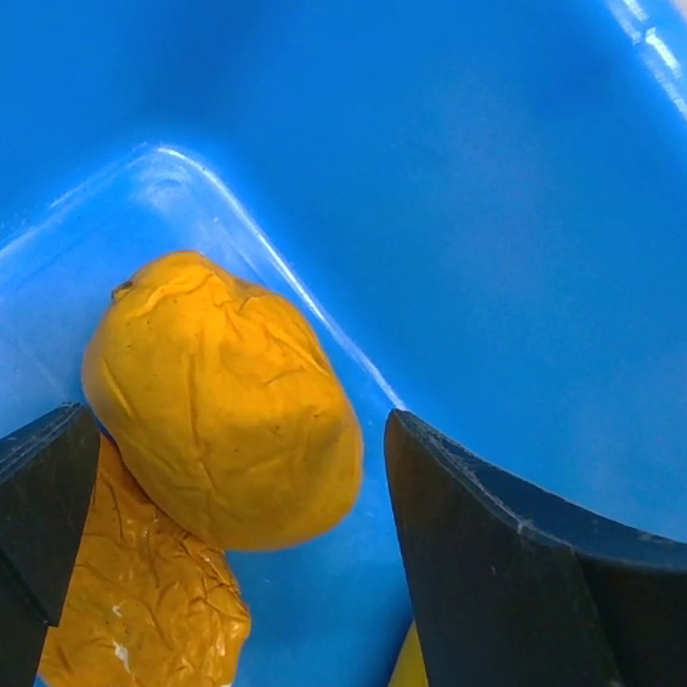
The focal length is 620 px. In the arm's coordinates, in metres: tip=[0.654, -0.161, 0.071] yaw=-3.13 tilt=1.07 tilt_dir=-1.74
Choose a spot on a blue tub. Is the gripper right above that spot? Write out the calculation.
Blue tub: at (478, 168)
Going straight down, the gripper lands at: (237, 419)
Gap right in the image ≈ 0.052 m
Gap up in the image ≈ 0.060 m
Image right, in the arm's axes = (cos(yaw), sin(yaw)) = (cos(-3.13), sin(-3.13)) = (-1.000, -0.012)
Image up, in the arm's axes = (-sin(yaw), cos(yaw)) = (0.012, -1.000)
Move = gap right · image right + gap up · image up = 0.052 · (-1.000, -0.012) + 0.060 · (0.012, -1.000) = (-0.051, -0.061) m
Goal = tip + move = (0.654, -0.161) + (-0.051, -0.061) = (0.603, -0.222) m
Distance to move = √((-0.051)² + (-0.061)²) = 0.080 m
Lined up (within 0.02 m)? 0.080 ≥ 0.02, so no
